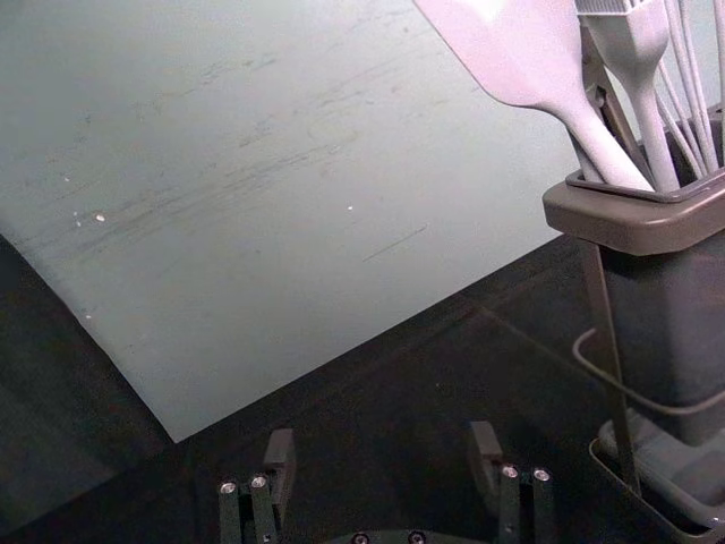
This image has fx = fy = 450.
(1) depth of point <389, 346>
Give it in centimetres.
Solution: 42.7
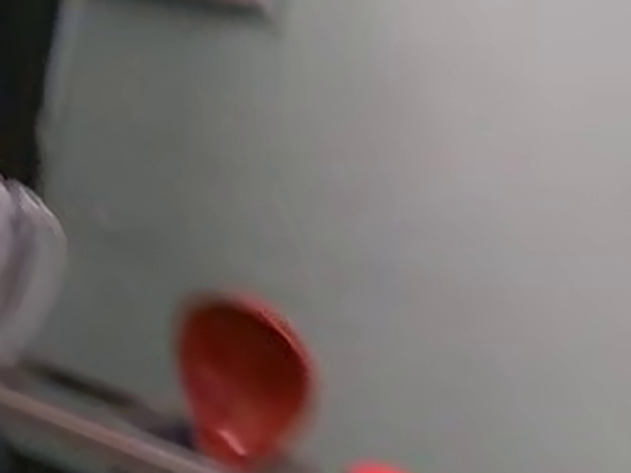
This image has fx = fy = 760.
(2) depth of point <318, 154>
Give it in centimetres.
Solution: 89.6
